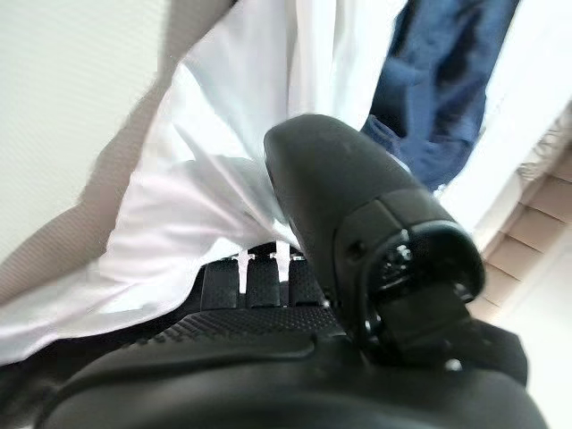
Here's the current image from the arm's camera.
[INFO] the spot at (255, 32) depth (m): 0.132
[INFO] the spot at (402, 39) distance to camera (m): 0.199
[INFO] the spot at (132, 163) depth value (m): 0.173
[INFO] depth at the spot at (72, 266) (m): 0.189
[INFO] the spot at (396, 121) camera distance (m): 0.216
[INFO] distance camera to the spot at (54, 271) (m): 0.185
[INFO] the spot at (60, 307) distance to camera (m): 0.160
